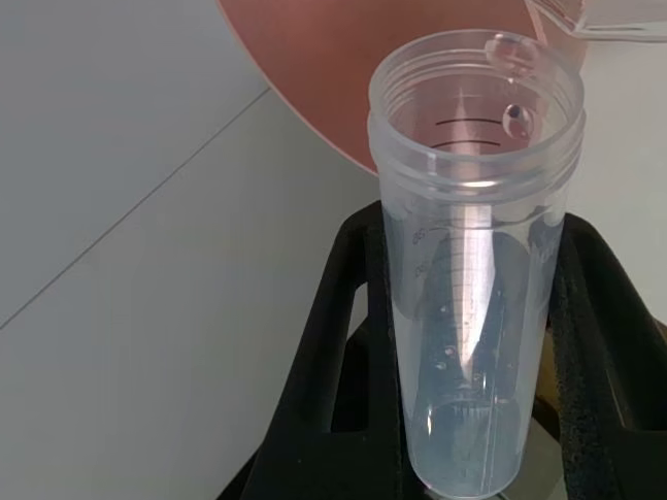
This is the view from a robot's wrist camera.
Input: What distance is there between the surface at 442,203 and the surface at 240,291 (metres)? Just the number.
Output: 0.47
Input: Find the depth of the surface at 117,189. In metres, please. Just the number.
Output: 0.39
Input: What depth would a depth sensor at the camera report for the surface at 188,124 (metres)? Just the number.
Output: 0.41
